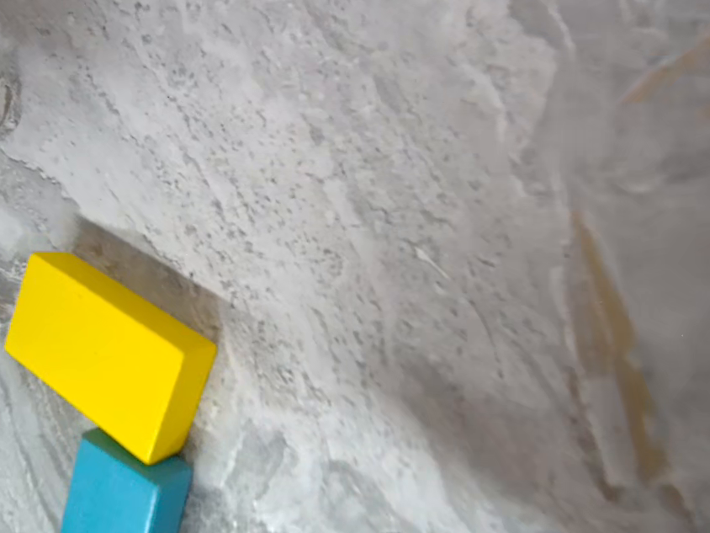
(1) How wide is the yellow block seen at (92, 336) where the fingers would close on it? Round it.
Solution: 3 cm
